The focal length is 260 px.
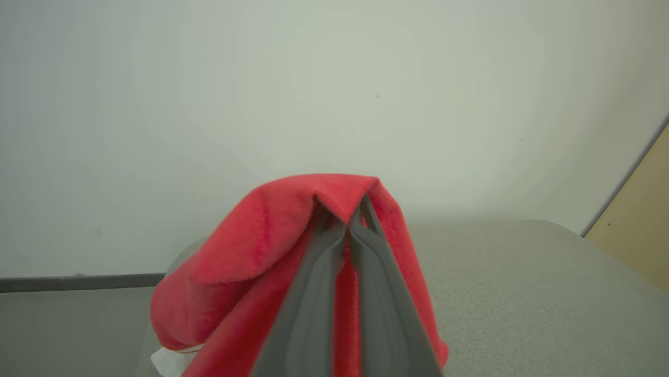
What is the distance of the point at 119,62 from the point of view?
0.447m

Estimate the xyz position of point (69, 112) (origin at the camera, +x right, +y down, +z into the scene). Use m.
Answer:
(-0.506, -0.182, 0.466)

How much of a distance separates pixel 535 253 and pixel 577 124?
1.506 ft

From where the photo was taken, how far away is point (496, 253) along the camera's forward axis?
1.951ft

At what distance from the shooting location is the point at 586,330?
1.413 feet

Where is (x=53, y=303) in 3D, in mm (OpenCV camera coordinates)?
(-762, 255, 654)

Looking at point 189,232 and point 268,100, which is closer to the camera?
point 268,100

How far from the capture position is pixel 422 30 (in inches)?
20.62

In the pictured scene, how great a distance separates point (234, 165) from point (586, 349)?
29.25 inches

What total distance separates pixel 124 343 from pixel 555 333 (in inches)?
36.86

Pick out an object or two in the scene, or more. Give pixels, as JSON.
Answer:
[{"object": "garment", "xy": [261, 236]}]

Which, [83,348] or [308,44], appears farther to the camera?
[83,348]

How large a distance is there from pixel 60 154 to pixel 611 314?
3.719ft

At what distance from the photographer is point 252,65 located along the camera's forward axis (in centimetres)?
49.7

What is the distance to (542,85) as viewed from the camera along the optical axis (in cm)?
65.3

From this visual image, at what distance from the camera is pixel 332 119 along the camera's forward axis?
58.4 centimetres

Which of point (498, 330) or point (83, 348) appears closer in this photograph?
point (498, 330)

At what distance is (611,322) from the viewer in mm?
455
